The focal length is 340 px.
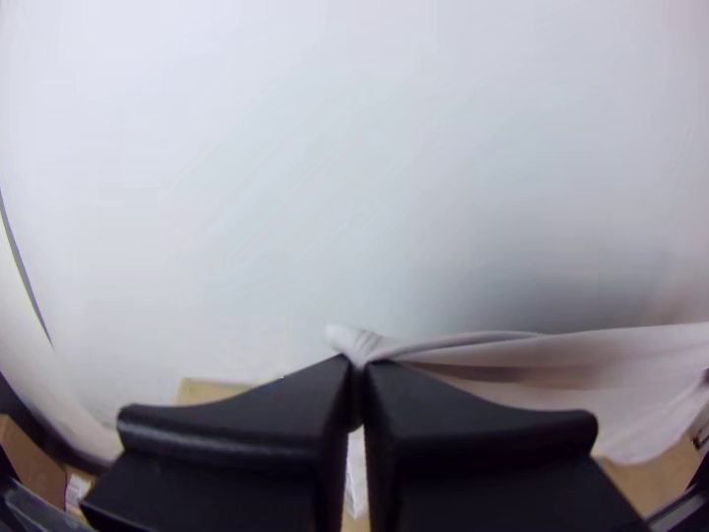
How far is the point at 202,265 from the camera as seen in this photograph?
477 mm

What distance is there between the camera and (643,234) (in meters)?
0.459

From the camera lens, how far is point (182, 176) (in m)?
0.409

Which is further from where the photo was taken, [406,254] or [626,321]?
[626,321]

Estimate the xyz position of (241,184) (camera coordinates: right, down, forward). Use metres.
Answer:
(-0.146, -0.106, 0.418)

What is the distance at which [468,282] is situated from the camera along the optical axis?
0.501m

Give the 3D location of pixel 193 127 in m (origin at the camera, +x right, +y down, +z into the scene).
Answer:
(-0.207, -0.178, 0.377)

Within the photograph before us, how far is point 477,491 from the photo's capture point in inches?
1.43

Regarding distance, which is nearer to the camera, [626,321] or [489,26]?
[489,26]

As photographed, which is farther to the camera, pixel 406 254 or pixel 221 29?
pixel 406 254

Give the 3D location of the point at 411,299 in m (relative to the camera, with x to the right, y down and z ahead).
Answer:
(0.086, 0.050, 0.513)

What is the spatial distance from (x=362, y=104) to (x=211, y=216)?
0.249 m

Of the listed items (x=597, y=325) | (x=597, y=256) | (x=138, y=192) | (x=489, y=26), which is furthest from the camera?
(x=597, y=325)

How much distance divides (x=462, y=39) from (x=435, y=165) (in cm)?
16.8

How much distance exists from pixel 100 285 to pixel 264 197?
374mm

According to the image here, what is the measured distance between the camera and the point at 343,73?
1.157 feet

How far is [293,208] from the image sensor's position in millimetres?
436

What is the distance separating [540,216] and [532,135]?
0.123 m

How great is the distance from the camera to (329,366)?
86mm

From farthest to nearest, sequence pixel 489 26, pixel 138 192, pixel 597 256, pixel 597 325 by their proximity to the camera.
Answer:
pixel 597 325
pixel 597 256
pixel 138 192
pixel 489 26

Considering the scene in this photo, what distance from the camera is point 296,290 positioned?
50.1 centimetres

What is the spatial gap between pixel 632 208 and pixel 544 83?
0.283m

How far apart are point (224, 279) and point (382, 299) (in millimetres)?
243
